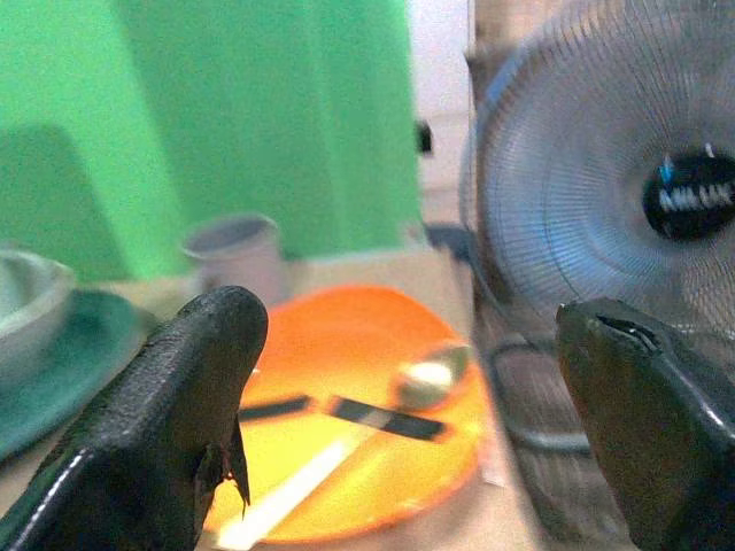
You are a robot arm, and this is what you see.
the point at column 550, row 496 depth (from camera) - 24 in
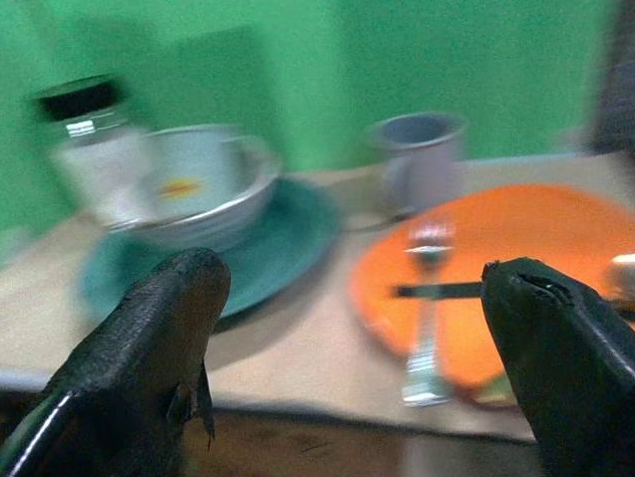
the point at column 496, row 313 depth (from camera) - 4 in
